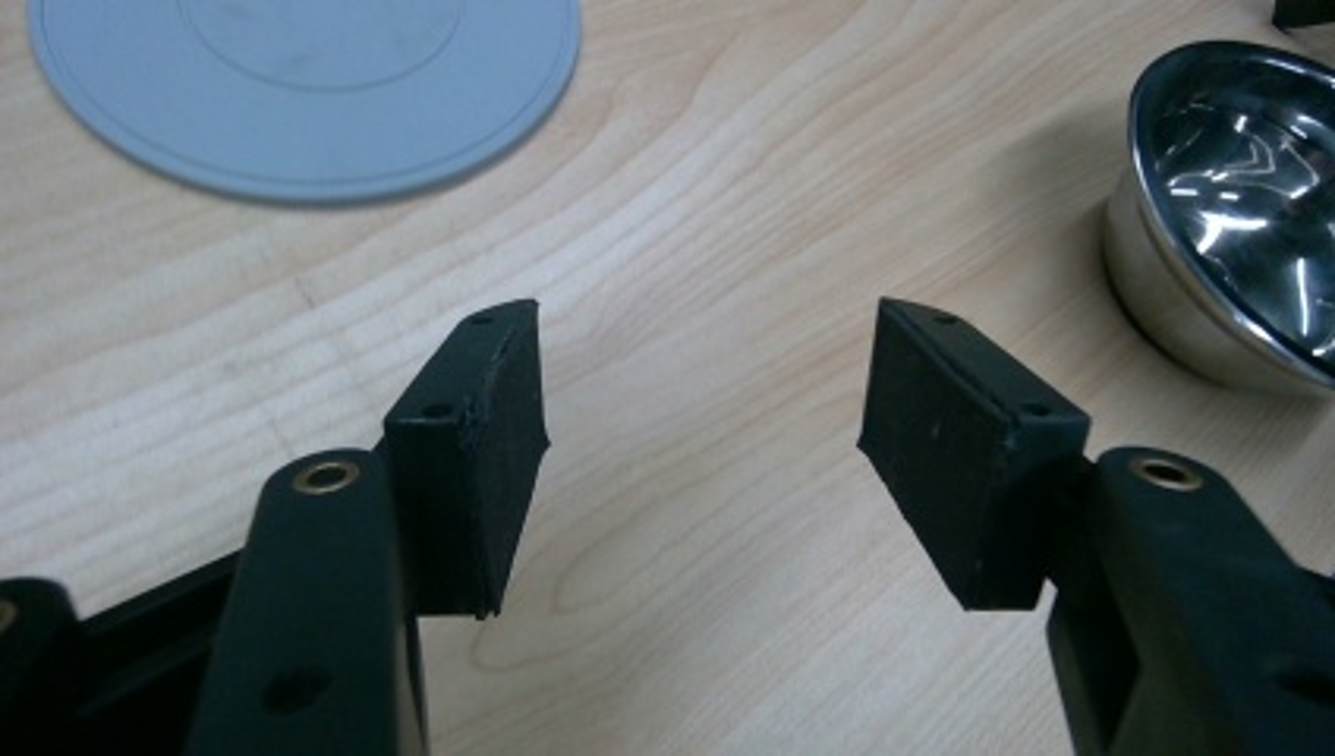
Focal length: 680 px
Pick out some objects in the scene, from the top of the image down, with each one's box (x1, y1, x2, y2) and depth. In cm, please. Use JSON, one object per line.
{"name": "blue-gray round mat", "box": [28, 0, 579, 202], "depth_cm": 19.9}
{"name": "metal bowl", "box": [1105, 41, 1335, 397], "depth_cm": 24.5}
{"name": "black plastic part", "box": [860, 299, 1089, 608], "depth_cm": 9.3}
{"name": "black plastic part", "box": [378, 302, 548, 617], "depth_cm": 8.8}
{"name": "black plastic part", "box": [1055, 447, 1335, 756], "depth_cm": 5.9}
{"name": "black plastic part", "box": [186, 450, 425, 756], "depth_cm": 6.0}

